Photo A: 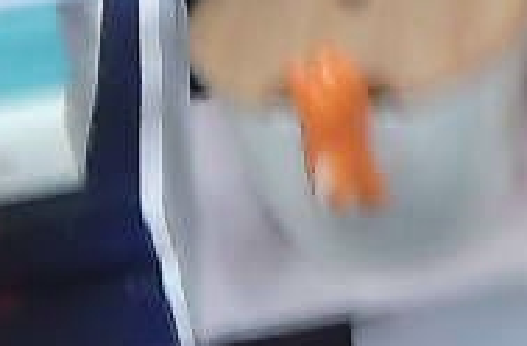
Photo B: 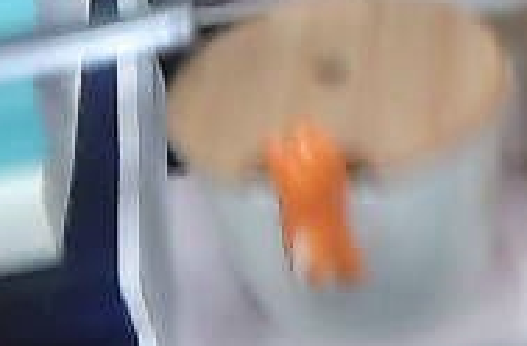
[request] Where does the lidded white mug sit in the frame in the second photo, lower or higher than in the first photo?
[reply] lower
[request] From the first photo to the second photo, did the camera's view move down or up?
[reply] up
